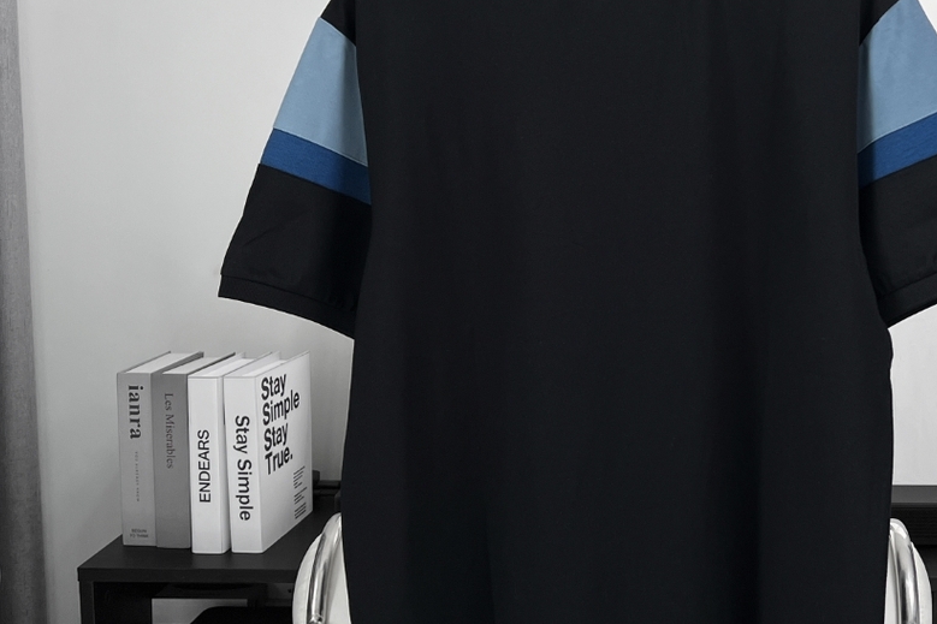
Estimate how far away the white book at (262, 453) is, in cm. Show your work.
Edge pixels: (266, 364), (270, 546)
Real size ≈ 23.1 cm
Apparent size = √((270 − 266)² + (546 − 364)²) = 182 px
Focal length ≈ 1230 px
Distance = focal length × real size / apparent size = 1230 × 23.1 / 182 = 156.1 cm
